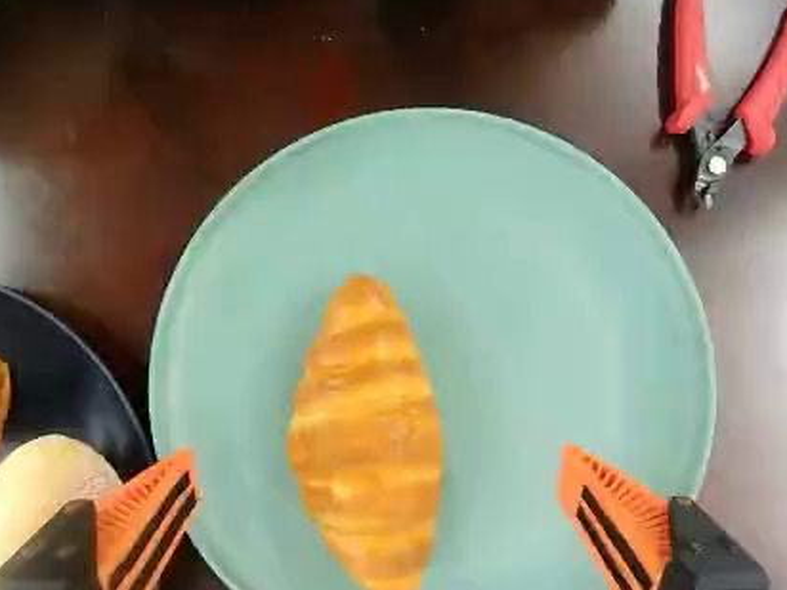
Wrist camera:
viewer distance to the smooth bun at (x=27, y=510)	17.8 cm
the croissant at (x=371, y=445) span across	6.5 cm
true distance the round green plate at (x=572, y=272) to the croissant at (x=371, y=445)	12.9 cm
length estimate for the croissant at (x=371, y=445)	13.5 cm
